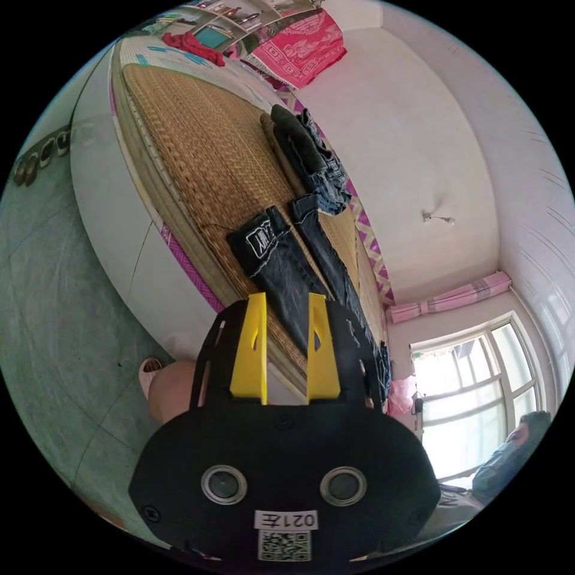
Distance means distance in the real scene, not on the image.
Operator: The spot at pixel <398, 297> is how far from the spot at pixel <406, 287>? No need to be exact.
Robot: 0.3 metres
Operator: Say the depth of the spot at pixel <398, 297>. No need to be exact.
Robot: 3.1 metres
Operator: I'm trying to figure out if the spot at pixel <369, 190> or the spot at pixel <406, 287> is closer to the camera. Which?
Robot: the spot at pixel <369, 190>
Operator: how far is the spot at pixel <430, 244> from the spot at pixel <300, 175> in real life
No need to be exact.
Robot: 3.0 metres
Operator: Please give distance of the spot at pixel <369, 190> from the spot at pixel <429, 292>. No need to be exact.
Robot: 2.3 metres
Operator: Could you estimate how far the spot at pixel <430, 244> is from the camera? No need to be exact.
Robot: 2.3 metres
